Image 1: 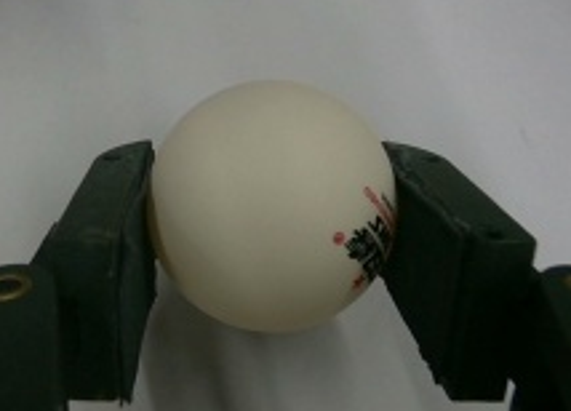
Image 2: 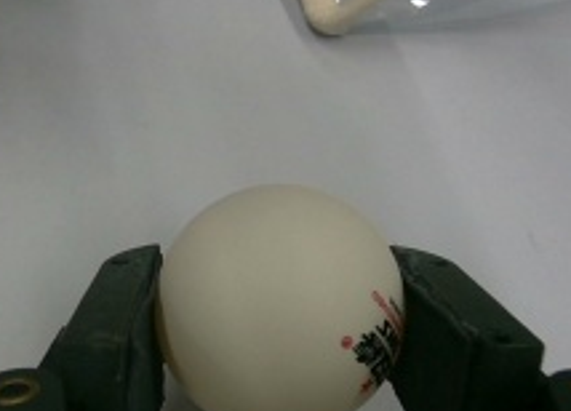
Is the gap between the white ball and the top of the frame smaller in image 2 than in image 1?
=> no
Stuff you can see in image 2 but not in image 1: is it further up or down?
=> up
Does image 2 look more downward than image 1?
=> no
